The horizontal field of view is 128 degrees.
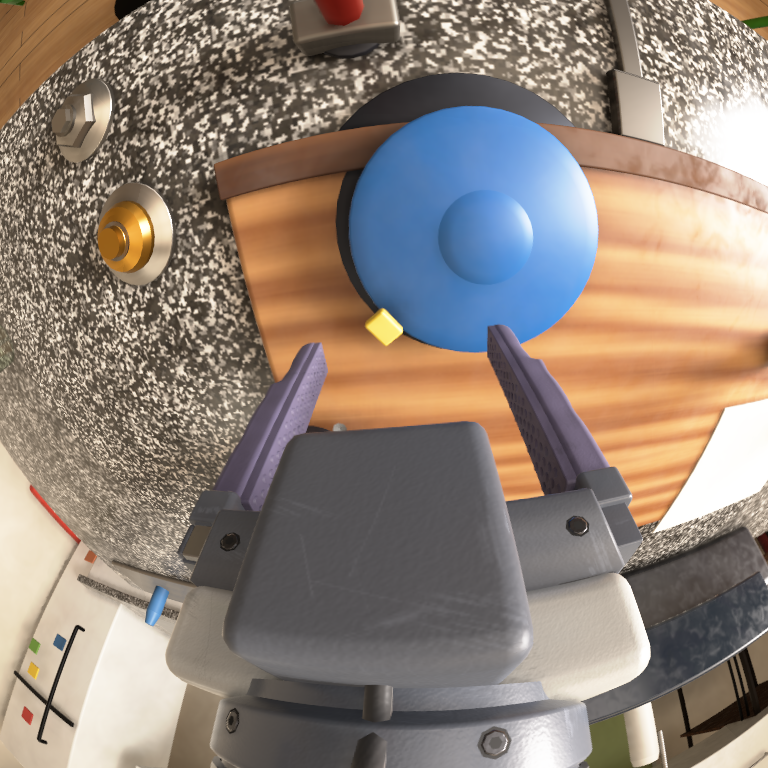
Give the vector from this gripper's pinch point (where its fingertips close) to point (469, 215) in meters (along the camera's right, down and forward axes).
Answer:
(0.039, -0.080, 0.010)

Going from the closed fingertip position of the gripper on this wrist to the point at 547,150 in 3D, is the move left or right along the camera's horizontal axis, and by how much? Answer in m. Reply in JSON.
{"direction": "right", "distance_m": 0.089}

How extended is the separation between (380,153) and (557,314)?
16.0 centimetres

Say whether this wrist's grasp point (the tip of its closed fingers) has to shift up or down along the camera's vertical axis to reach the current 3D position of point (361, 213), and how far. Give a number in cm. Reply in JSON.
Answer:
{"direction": "up", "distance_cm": 8.6}

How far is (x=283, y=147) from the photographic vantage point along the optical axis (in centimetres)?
18.8

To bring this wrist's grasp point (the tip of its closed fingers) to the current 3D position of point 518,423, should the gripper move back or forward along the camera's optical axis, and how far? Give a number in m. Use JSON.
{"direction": "back", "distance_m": 0.052}

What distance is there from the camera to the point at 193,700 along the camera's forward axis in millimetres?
1937

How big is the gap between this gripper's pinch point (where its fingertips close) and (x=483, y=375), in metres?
0.14

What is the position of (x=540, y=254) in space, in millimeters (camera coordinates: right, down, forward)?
(99, -82, 191)

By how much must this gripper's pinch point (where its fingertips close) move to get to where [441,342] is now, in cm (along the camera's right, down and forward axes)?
(3.0, -1.2, 7.0)

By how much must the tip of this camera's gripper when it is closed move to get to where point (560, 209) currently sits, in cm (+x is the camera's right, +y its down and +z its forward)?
(10.0, -9.1, 0.8)

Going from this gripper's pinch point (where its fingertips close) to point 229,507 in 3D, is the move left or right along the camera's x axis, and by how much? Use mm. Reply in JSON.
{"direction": "left", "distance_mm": 50}

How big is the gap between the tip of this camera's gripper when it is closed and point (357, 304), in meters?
0.10

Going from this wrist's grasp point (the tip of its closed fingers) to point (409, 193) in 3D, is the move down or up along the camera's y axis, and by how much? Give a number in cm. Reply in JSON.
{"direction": "up", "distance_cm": 9.4}

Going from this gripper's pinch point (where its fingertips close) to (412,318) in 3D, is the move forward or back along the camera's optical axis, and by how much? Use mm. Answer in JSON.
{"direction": "forward", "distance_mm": 59}

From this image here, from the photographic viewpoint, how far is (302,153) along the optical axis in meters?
0.19

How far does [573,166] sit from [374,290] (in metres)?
0.16

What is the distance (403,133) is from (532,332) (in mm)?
159

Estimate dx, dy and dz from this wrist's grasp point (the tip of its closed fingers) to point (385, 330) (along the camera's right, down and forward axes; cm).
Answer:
(-0.9, -1.6, 4.5)

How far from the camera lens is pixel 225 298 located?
27.4 centimetres
